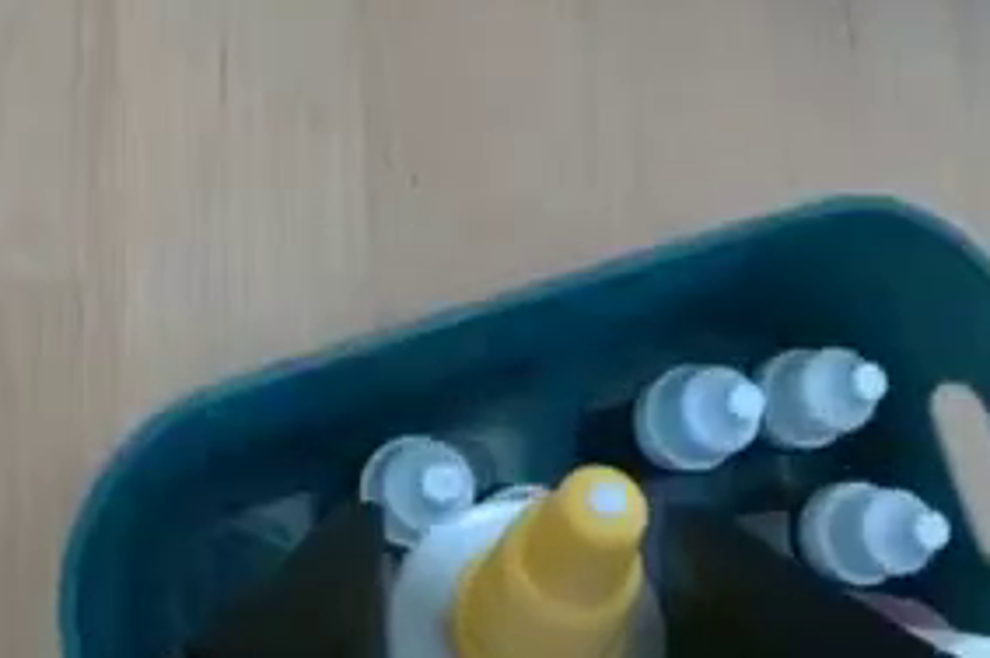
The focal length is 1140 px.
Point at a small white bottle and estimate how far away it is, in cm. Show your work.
Pixel: (823, 386)
Opposite edges: (766, 403), (888, 392)
Size in the image = sqrt((888 - 766)^2 + (403 - 392)^2) = 122 px
True size ≈ 2.0 cm
Depth = focal length * true size / size in the image = 1140 * 2.0 / 122 = 18.7 cm
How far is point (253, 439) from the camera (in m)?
0.178
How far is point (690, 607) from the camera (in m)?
0.092
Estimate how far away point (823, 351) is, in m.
0.196
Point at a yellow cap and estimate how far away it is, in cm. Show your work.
Pixel: (550, 586)
Opposite edges: (472, 565), (631, 605)
Size in the image = sqrt((631 - 472)^2 + (605 - 565)^2) = 164 px
True size ≈ 1.4 cm
Depth = focal length * true size / size in the image = 1140 * 1.4 / 164 = 9.7 cm
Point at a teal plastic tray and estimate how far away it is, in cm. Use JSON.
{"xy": [844, 271], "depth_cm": 19.4}
